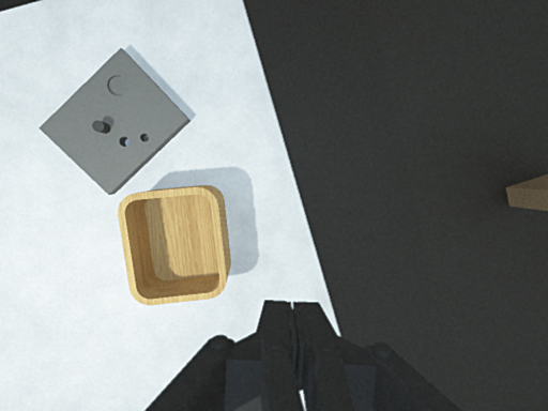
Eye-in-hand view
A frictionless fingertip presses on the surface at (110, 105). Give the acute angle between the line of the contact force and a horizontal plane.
90°
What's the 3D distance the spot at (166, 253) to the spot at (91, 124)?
0.19 metres
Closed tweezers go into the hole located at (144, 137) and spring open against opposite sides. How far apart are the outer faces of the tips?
0.01 metres
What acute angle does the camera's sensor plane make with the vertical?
82°
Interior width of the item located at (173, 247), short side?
0.10 metres
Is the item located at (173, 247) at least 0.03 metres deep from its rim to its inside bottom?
yes
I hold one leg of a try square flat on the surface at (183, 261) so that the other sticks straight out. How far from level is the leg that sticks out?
90°
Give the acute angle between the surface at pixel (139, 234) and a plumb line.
0°
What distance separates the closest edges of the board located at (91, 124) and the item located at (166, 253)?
0.03 metres
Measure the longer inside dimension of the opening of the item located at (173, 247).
0.12 metres
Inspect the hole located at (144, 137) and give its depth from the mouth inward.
0.01 metres
